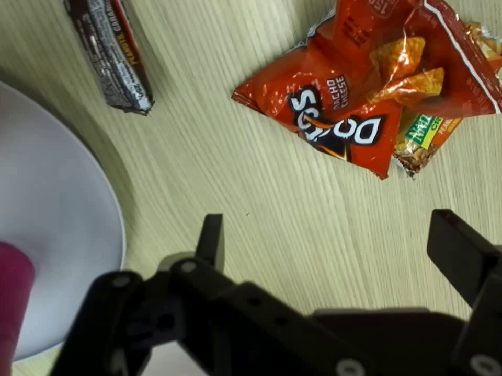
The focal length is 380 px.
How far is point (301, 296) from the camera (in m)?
0.386
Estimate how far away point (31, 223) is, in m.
0.295
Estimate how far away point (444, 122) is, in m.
0.299
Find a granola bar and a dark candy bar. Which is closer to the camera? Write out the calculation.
Granola bar: at (424, 130), depth ≈ 29.8 cm
Dark candy bar: at (110, 53), depth ≈ 22.9 cm
Depths: 22.9 < 29.8
Closer to the camera: dark candy bar
